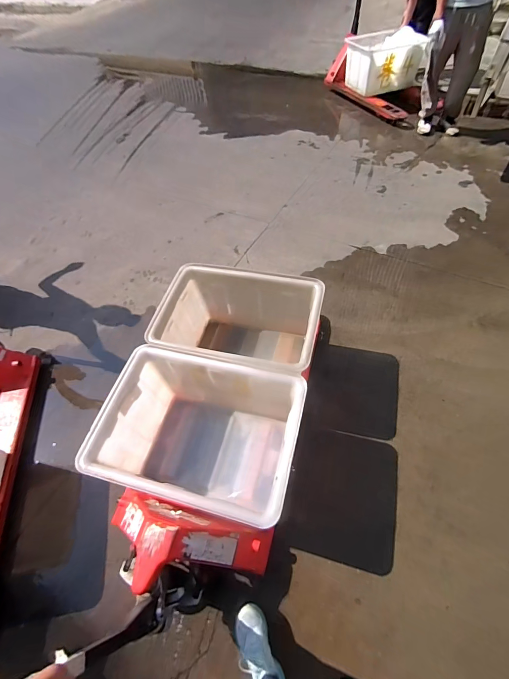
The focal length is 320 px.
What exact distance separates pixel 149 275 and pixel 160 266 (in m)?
0.10

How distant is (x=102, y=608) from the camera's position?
126.8cm

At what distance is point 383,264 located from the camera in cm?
218.3

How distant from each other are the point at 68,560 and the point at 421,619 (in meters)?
1.47

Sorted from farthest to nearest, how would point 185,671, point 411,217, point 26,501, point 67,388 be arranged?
point 411,217, point 67,388, point 26,501, point 185,671

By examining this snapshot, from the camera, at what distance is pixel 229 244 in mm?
2426

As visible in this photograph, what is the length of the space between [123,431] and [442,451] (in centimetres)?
143.8

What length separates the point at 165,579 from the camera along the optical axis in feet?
3.55

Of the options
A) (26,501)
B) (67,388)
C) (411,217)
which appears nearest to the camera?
(26,501)

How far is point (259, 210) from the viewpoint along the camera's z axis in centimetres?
261.0

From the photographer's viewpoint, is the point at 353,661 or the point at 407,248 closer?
the point at 353,661

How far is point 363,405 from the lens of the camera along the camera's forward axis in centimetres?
168.9

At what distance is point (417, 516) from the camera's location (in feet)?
4.46

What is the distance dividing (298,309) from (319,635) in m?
1.32

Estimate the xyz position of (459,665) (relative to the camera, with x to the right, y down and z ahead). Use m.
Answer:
(0.738, 1.166, 1.127)

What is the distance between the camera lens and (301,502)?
4.612 ft

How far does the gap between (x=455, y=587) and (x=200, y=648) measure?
39.45 inches

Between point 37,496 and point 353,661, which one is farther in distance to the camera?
point 37,496

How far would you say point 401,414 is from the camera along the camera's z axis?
1.61 metres

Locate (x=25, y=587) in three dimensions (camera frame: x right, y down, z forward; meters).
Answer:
(-0.941, 1.019, 1.337)

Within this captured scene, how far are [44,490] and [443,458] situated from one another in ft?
6.26

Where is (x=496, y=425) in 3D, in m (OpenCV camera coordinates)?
(1.254, 0.444, 1.634)
